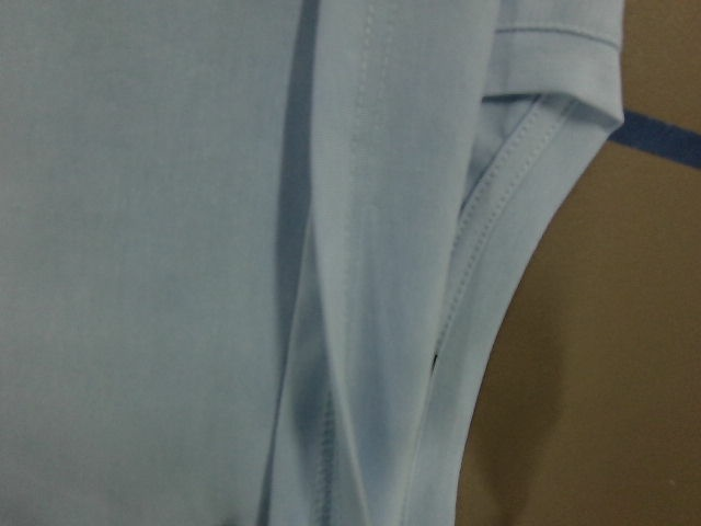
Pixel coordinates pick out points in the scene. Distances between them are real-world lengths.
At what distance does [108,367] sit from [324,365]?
0.056m

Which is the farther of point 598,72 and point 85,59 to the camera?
point 598,72

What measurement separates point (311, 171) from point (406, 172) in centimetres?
2.5

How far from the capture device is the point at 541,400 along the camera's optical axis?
153 mm

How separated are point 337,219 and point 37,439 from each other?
0.097 m

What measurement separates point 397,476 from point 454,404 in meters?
0.026

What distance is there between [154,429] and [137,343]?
0.024m

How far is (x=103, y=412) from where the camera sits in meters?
0.133

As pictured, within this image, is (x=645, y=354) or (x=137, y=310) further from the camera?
(x=645, y=354)

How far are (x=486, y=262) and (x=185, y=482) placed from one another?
104 mm

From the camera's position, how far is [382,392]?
0.141 meters

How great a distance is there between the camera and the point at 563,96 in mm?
141

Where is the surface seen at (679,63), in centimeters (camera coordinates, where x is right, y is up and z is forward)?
(9.6, 5.8, 14.8)

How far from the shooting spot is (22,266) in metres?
0.126

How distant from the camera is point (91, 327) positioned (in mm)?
130

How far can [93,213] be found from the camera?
4.99 inches

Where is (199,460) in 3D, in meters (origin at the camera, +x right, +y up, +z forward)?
(-0.042, -0.055, 0.139)

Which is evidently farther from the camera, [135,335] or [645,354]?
[645,354]

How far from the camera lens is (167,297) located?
132 millimetres

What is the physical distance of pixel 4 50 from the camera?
117 millimetres

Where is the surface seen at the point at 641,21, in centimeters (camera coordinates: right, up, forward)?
(8.3, 6.9, 14.5)
